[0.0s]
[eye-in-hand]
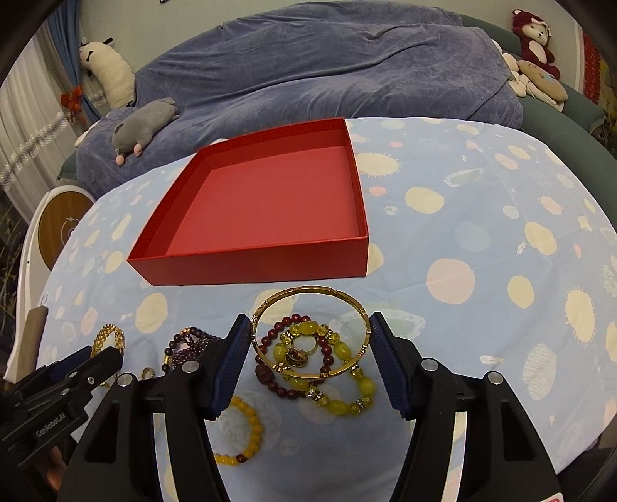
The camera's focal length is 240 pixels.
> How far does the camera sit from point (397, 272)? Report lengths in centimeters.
Approximately 19.6 cm
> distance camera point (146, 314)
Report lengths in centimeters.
Approximately 21.7 cm
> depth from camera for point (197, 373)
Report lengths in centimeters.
Approximately 6.9 cm
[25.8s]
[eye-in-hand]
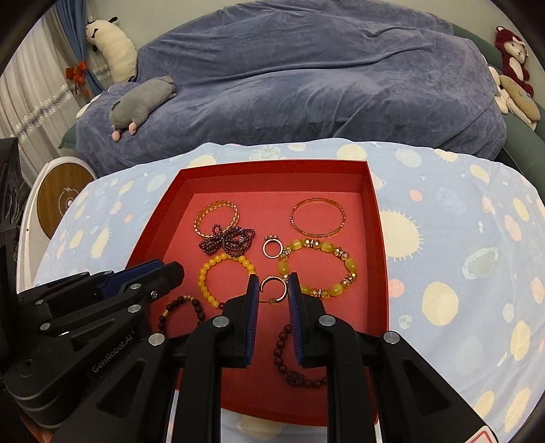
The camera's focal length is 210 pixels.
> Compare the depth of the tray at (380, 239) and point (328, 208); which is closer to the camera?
The tray at (380, 239)
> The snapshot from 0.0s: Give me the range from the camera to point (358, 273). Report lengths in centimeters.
Approximately 19.5 cm
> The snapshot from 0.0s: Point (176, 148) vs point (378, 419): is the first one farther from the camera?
Yes
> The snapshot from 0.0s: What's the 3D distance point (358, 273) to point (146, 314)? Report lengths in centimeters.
Approximately 22.8 cm
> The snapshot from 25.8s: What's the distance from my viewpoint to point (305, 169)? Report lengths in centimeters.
Approximately 23.5 cm
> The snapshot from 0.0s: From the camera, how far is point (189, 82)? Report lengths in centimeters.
Approximately 97.6 cm
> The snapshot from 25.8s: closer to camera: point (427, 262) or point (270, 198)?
Point (427, 262)
